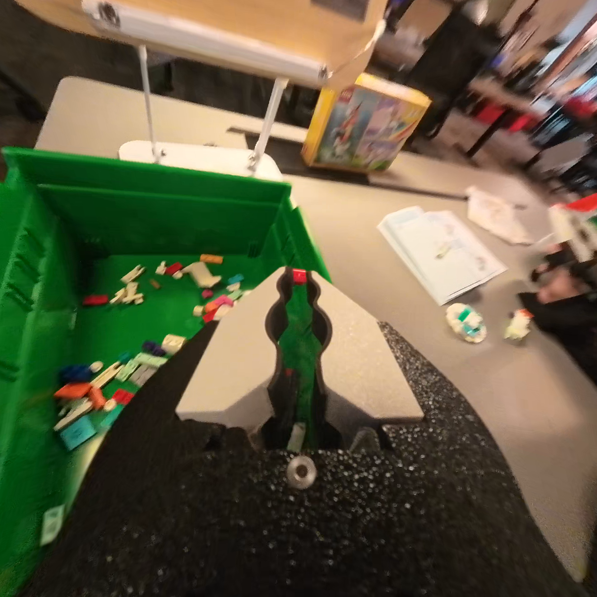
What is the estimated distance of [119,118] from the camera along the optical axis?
0.38 m

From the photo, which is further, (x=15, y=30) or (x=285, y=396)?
(x=15, y=30)

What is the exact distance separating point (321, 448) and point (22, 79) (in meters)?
2.41

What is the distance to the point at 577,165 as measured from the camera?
356.5 centimetres

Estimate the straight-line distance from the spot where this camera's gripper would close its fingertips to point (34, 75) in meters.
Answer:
2.40

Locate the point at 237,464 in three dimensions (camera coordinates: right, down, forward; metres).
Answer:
(-0.012, 0.034, 0.051)

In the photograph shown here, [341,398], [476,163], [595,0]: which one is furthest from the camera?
[595,0]

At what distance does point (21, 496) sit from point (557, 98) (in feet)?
22.11

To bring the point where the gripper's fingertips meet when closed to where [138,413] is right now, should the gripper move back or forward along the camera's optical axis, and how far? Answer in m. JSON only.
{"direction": "back", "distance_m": 0.088}

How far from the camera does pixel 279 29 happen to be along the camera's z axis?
0.798 ft

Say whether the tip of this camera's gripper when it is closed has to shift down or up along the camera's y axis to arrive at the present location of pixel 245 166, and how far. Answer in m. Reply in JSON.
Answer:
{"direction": "up", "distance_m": 0.199}

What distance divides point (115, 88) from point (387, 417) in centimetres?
60.8

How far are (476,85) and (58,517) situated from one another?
3341mm

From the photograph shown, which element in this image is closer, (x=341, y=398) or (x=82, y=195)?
(x=341, y=398)

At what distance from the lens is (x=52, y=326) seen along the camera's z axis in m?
0.19

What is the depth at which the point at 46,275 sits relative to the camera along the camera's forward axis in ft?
0.61

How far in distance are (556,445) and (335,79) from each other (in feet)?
1.72

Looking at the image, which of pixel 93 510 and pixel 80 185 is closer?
pixel 93 510

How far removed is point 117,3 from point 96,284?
21.5 centimetres

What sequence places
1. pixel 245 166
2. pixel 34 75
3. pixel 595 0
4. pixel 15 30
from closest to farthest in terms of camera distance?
1. pixel 245 166
2. pixel 34 75
3. pixel 15 30
4. pixel 595 0

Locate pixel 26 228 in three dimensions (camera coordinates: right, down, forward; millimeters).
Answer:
(-187, -48, 172)

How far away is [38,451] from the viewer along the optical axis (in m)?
0.16

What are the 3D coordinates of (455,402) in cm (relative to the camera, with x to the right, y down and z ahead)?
(4.2, 2.8, 6.7)

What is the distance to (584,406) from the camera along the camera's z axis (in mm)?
369

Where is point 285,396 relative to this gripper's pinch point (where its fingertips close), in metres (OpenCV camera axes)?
(-0.012, 0.104, 0.075)

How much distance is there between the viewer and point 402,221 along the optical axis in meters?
0.43

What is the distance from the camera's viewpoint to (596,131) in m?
3.03
